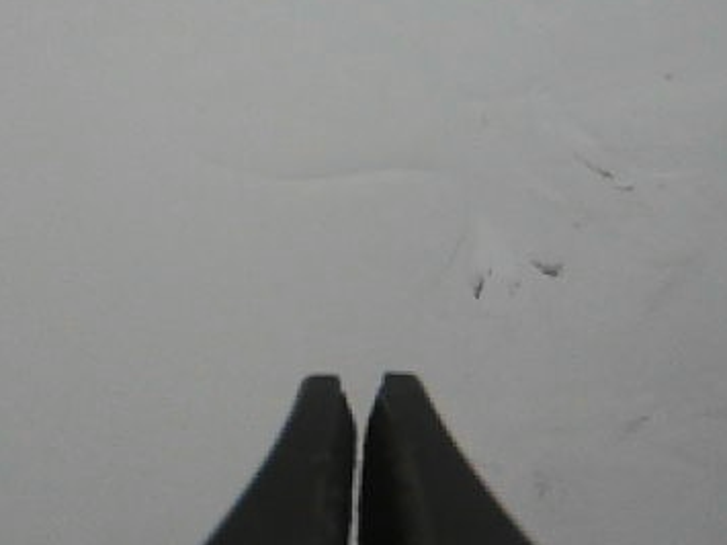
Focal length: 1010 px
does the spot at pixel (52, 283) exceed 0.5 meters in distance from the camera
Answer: No
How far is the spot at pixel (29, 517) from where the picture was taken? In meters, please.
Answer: Around 0.276 meters
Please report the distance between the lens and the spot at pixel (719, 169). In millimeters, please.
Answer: Around 246 millimeters
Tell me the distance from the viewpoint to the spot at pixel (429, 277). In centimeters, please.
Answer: Around 25.5 centimeters
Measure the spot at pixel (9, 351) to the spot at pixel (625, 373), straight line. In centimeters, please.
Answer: Around 15.7 centimeters
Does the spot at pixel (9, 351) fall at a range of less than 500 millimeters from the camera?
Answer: Yes
